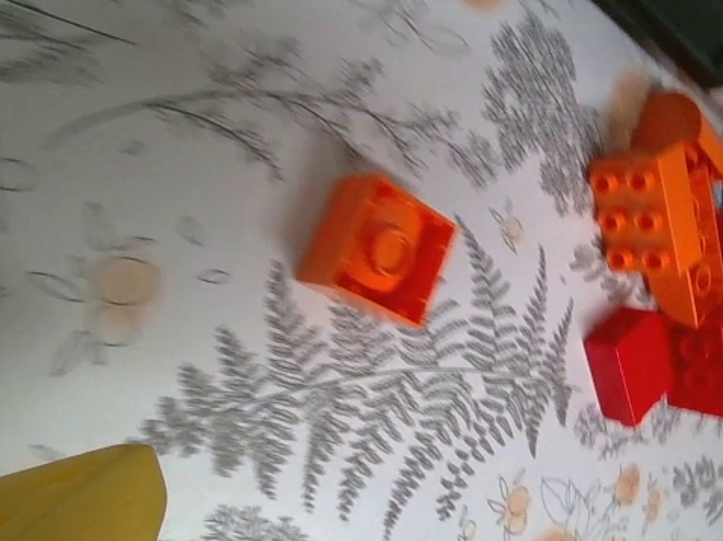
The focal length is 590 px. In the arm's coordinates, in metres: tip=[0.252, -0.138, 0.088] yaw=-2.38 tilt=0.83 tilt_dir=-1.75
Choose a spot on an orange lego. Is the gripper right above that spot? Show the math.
Orange lego: at (381, 244)
Spot straight below the gripper: (256, 388)
Offset right in the image ≈ 0.027 m
Offset up in the image ≈ 0.037 m
Image right, in the arm's axes = (cos(yaw), sin(yaw)) = (cos(-2.38), sin(-2.38)) = (-0.724, -0.690)
Image up, in the arm's axes = (-sin(yaw), cos(yaw)) = (0.690, -0.724)
Move = offset right × image right + offset up × image up = 0.027 × (-0.724, -0.690) + 0.037 × (0.690, -0.724) = (0.006, -0.045) m
Target = tip + move = (0.252, -0.138) + (0.006, -0.045) = (0.258, -0.183) m
Length of the move = √(0.006² + (-0.045)²) = 0.045 m
Lined up (within 0.02 m)? 0.045 ≥ 0.02, so no
